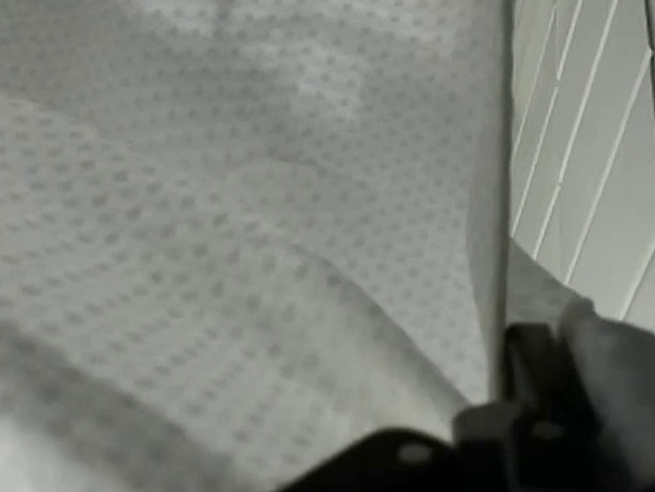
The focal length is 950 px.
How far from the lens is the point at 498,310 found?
0.560ft

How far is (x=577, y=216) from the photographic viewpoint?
399mm

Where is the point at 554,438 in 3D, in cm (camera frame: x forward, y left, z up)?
(12.4, -3.0, -2.6)

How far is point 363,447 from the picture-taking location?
0.12 meters

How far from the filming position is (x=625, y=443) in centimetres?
12.4

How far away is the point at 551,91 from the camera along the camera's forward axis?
0.54 metres

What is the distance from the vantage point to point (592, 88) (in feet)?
1.37

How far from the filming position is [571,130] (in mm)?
449

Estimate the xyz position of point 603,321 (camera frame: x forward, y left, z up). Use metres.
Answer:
(0.165, -0.049, -0.013)

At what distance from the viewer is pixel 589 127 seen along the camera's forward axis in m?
0.40

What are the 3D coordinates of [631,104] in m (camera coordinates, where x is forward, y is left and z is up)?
(0.327, -0.105, 0.049)

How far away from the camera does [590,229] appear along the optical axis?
0.37 m
